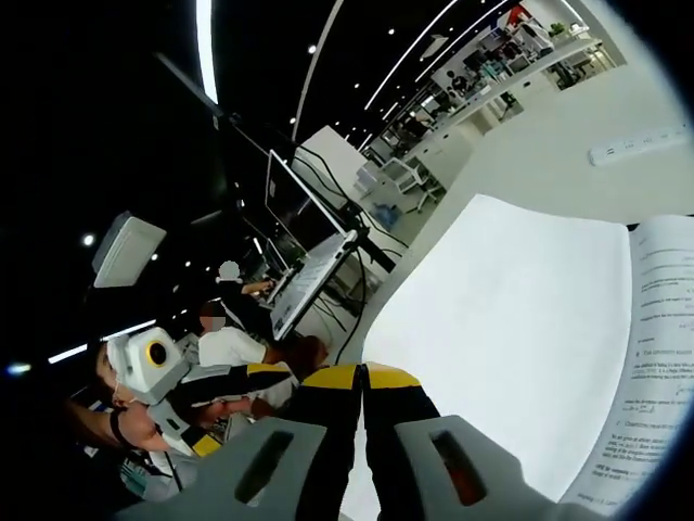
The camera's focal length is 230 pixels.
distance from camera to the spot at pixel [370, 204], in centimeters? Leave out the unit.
418.9
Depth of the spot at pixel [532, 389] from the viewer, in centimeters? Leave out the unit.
11.3
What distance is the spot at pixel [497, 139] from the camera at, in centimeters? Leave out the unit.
58.5
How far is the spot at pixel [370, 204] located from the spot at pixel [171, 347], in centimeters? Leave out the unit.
423.0
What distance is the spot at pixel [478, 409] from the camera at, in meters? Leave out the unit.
0.137
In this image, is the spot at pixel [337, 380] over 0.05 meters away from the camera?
yes
